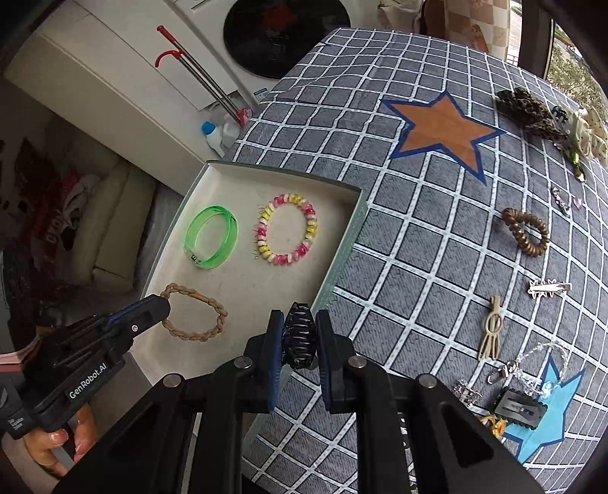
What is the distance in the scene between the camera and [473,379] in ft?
0.443

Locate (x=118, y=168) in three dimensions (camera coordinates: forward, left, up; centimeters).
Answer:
(87.7, 92.9, 47.0)

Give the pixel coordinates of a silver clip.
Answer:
[548,286]

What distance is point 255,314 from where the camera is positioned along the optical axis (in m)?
0.219

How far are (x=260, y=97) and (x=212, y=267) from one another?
1012 millimetres

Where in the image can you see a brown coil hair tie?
[526, 231]

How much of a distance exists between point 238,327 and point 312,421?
0.118 metres

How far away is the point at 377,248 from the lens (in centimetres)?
19.8

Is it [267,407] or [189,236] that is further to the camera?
[189,236]

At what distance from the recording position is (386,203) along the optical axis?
0.673 ft

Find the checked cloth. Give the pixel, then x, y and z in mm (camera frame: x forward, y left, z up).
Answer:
[418, 236], at (186, -106, 20)

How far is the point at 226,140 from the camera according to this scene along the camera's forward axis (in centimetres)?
93.1

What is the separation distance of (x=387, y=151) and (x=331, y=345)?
21.6 centimetres

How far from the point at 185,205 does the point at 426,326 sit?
0.974 feet

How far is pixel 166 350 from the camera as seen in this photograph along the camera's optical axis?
25.6 cm

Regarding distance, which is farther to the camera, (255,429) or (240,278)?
(240,278)

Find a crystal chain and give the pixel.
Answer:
[539, 357]

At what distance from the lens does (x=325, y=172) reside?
237 millimetres

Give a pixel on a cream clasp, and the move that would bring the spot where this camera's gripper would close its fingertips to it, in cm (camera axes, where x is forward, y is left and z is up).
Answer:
(492, 328), offset (0.9, -16.1, -2.1)

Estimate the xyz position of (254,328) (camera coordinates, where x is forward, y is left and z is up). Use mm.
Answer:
(216, 41, -67)

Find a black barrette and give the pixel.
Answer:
(518, 409)

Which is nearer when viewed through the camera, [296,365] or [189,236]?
[296,365]

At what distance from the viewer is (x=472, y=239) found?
0.166 meters
